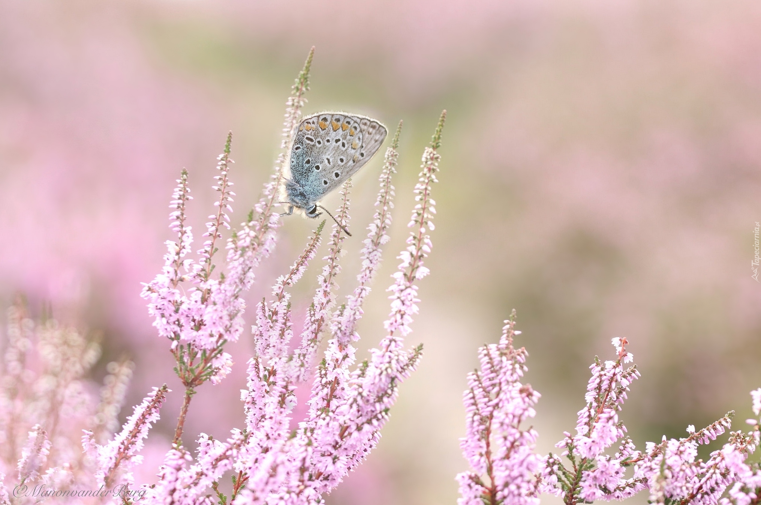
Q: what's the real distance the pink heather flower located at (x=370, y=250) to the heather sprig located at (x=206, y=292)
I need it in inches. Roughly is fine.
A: 1 inch
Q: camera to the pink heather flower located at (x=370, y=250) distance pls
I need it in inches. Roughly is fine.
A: 4 inches
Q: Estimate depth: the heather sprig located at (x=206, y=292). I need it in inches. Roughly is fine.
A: 4 inches
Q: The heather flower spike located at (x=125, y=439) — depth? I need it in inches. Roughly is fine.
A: 4 inches
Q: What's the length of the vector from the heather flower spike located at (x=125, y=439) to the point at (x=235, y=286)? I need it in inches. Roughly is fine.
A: 1 inch
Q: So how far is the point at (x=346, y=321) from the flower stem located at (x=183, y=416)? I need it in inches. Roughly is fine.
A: 1 inch
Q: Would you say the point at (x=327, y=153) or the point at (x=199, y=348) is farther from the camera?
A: the point at (x=327, y=153)
